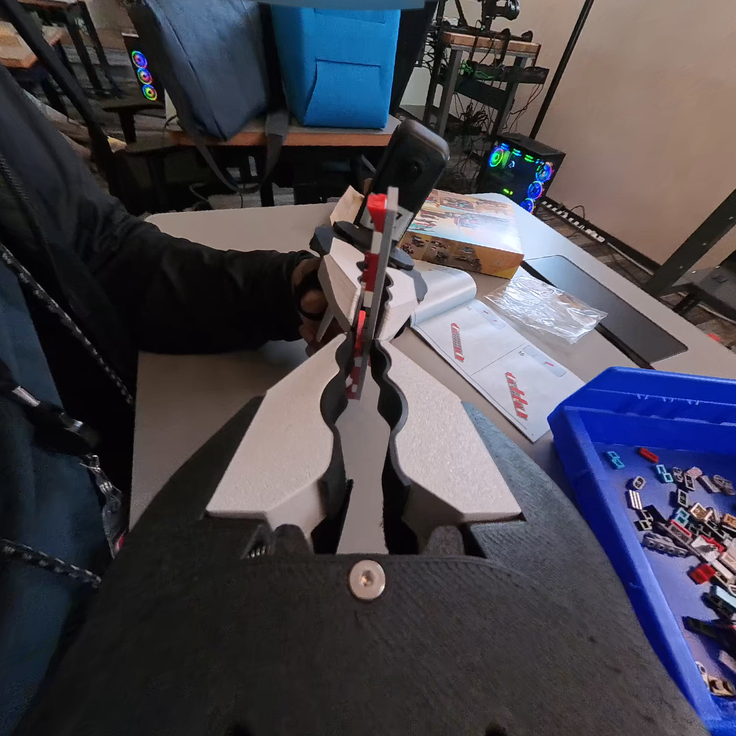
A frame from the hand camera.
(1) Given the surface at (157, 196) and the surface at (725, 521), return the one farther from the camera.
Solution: the surface at (157, 196)
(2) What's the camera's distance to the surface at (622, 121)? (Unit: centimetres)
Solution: 210 cm
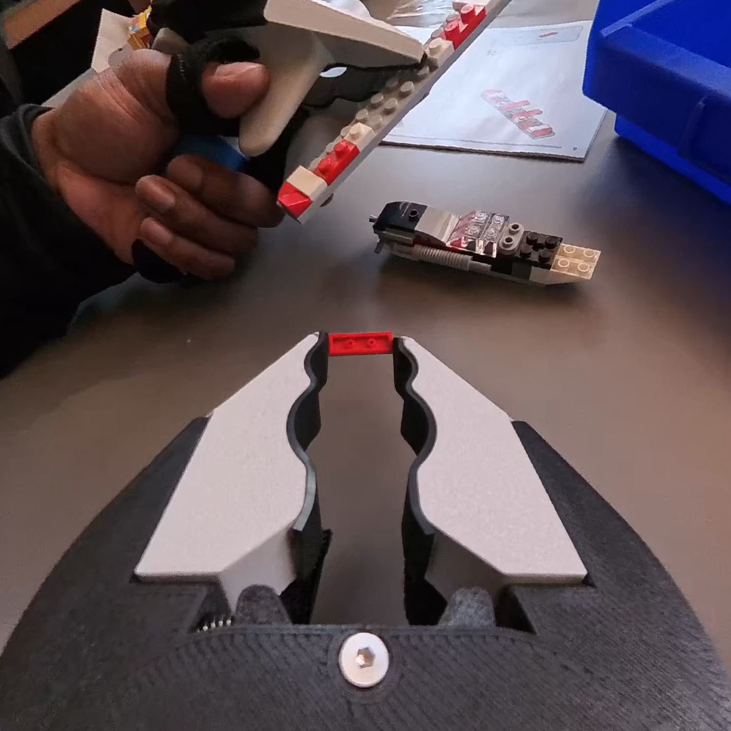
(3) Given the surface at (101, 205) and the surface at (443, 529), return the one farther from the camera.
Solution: the surface at (101, 205)
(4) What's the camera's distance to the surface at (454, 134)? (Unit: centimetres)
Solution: 26 cm
